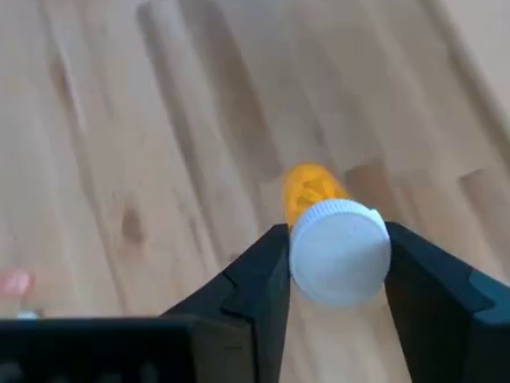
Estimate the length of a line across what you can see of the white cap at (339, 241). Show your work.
Physical size ≈ 2.6 cm
Edges: (337, 304), (342, 199)
Size in the image = √((342 - 337)² + (304 - 199)²) = 105 px
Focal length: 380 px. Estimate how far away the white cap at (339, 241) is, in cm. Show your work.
Distance = focal length × physical size / size in the image = 380 × 2.6 / 105 = 9.4 cm
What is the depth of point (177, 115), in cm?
36.6
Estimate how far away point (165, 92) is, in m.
0.372
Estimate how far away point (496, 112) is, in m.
0.345
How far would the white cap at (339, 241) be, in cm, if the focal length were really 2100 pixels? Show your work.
Distance = focal length × physical size / size in the image = 2100 × 2.6 / 105 = 52.0 cm
